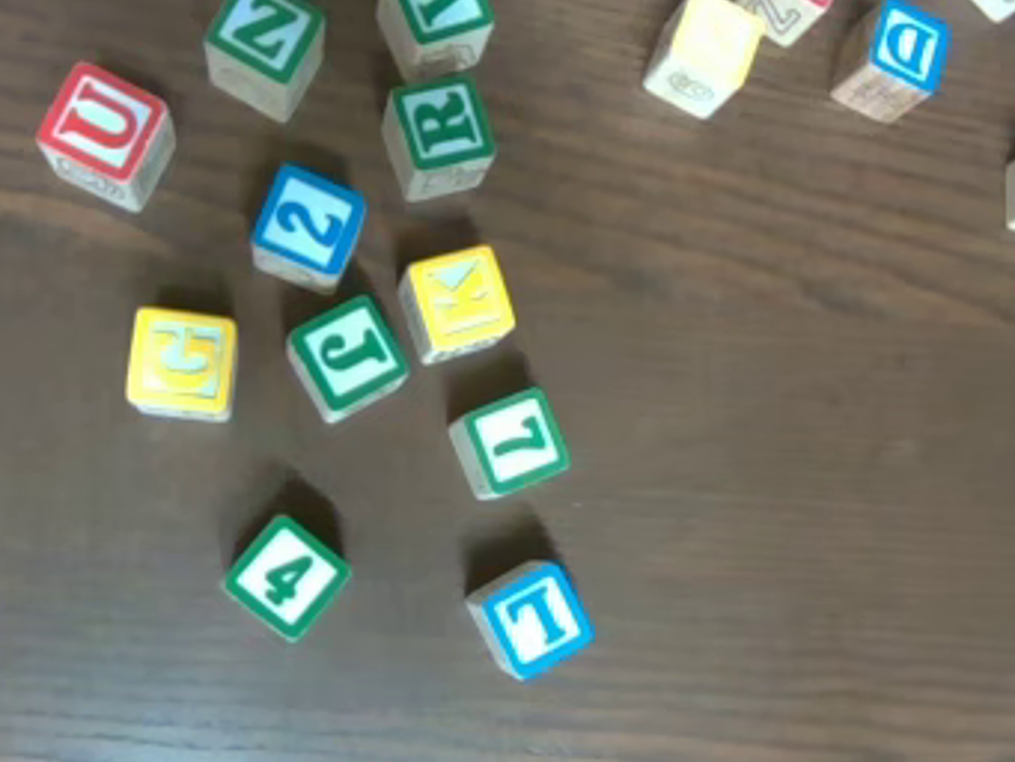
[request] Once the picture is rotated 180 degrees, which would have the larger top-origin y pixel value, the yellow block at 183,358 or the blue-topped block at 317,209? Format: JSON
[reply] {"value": "the blue-topped block"}
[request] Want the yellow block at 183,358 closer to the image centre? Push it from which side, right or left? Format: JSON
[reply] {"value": "left"}
